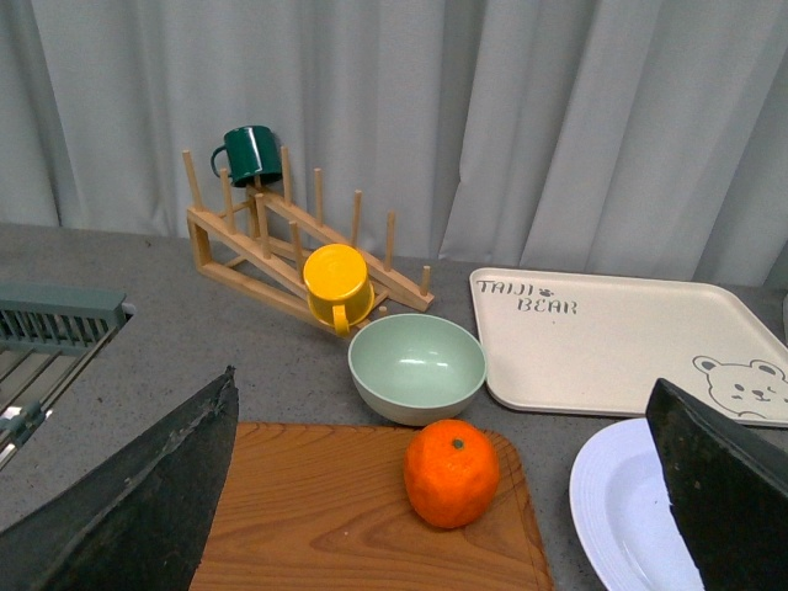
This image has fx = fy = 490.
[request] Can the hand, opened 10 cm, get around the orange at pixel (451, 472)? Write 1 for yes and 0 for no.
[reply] 1
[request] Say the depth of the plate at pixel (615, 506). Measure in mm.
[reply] Approximately 398 mm.
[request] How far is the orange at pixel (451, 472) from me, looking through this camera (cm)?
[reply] Somewhere near 35.1 cm.
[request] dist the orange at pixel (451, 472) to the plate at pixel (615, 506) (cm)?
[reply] Estimated: 15.4 cm.
